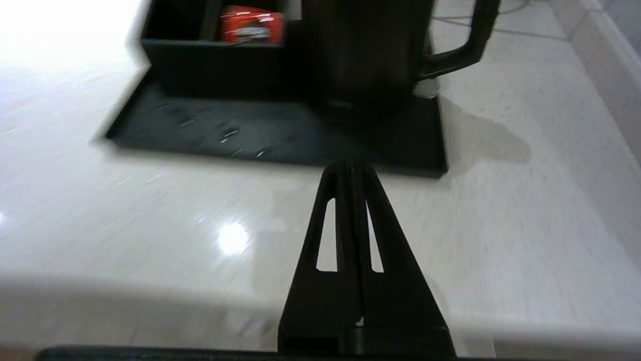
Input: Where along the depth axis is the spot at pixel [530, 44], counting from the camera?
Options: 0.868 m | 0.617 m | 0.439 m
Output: 0.439 m
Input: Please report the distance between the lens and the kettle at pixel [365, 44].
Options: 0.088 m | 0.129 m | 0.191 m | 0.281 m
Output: 0.281 m
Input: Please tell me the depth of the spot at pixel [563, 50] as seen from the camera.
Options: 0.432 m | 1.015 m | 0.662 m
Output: 0.432 m
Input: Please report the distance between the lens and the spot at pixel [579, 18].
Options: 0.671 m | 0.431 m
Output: 0.431 m
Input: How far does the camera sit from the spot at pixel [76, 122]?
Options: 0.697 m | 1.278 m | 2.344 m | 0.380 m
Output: 0.380 m
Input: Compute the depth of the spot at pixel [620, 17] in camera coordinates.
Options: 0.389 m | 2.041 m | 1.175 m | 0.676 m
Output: 0.389 m
